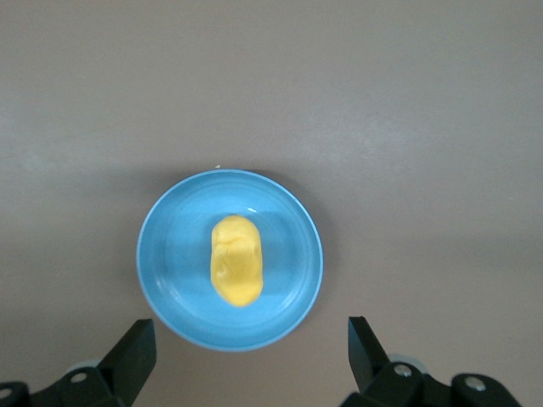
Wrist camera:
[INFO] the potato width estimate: 4.9 cm
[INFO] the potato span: 8.8 cm
